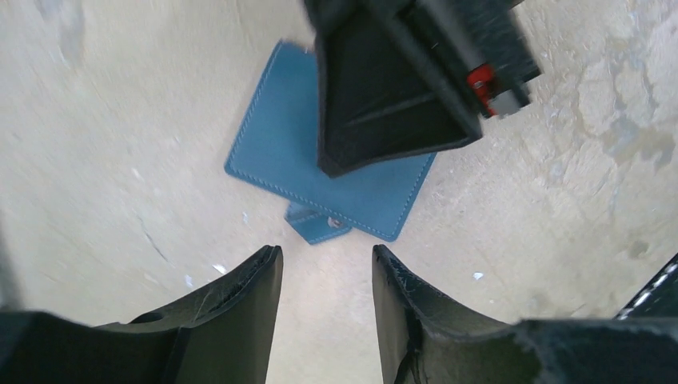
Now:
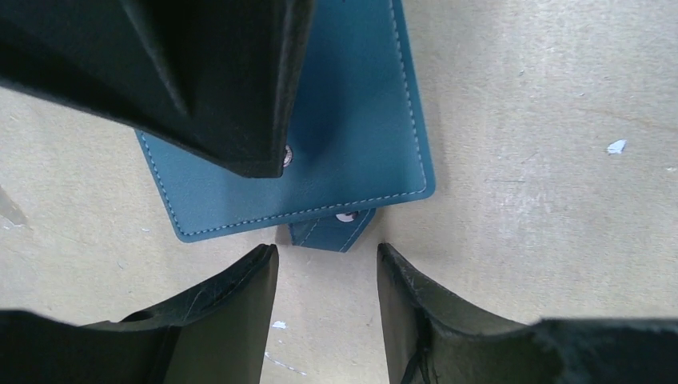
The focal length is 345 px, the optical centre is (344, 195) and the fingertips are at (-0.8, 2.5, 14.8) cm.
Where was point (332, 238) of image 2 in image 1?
[312, 230]
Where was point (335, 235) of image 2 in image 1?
[315, 229]
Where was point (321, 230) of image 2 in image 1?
[311, 221]
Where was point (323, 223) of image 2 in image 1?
[317, 218]
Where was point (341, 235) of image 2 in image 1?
[318, 232]
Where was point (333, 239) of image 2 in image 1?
[313, 231]
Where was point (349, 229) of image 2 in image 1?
[327, 231]
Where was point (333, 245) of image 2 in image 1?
[309, 235]
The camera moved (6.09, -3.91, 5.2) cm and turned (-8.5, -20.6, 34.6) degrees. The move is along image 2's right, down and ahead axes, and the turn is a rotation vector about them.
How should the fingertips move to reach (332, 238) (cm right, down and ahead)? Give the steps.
Same point in image 1: (312, 230)
Lens distortion: small
Without the rotation = (312, 230) rotated by (8.5, 20.6, -34.6) degrees = (442, 156)
Parallax in x = 442 − 332 = 110 px
Pixels from centre = 442 − 344 = 98 px
Depth = (focal length × move right − pixels from centre × move ahead) / parallax = (345 × 6.09 − 98 × 5.2) / 110 = (2101.05 − 509.6) / 110 = 1591.45 / 110 = 14.5 cm
Right of the camera = (x − centre x) × depth / focal length = (332 − 344) × 14.5 / 345 = -0.5 cm
Down from the camera = (y − centre y) × depth / focal length = (238 − 195) × 14.5 / 345 = 1.8 cm
From the fingertips = (right, down, depth) − fingertips = (-0.5, 1.8, 14.5) − (-0.8, 2.5, 14.8) = (0.3, -0.7, -0.3) cm
If I closed now, would that point be between the fingertips? yes
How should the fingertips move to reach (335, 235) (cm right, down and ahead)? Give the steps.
Same point in image 1: (315, 229)
Lens distortion: small
Without the rotation = (315, 229) rotated by (8.5, 20.6, -34.6) degrees = (444, 154)
Parallax in x = 444 − 335 = 109 px
Pixels from centre = 444 − 344 = 100 px
Depth = (focal length × move right − pixels from centre × move ahead) / parallax = (345 × 6.09 − 100 × 5.2) / 109 = (2101.05 − 520) / 109 = 1581.05 / 109 = 14.5 cm
Right of the camera = (x − centre x) × depth / focal length = (335 − 344) × 14.5 / 345 = -0.4 cm
Down from the camera = (y − centre y) × depth / focal length = (235 − 195) × 14.5 / 345 = 1.7 cm
From the fingertips = (right, down, depth) − fingertips = (-0.4, 1.7, 14.5) − (-0.8, 2.5, 14.8) = (0.4, -0.8, -0.3) cm
If I closed now, would that point be between the fingertips? yes
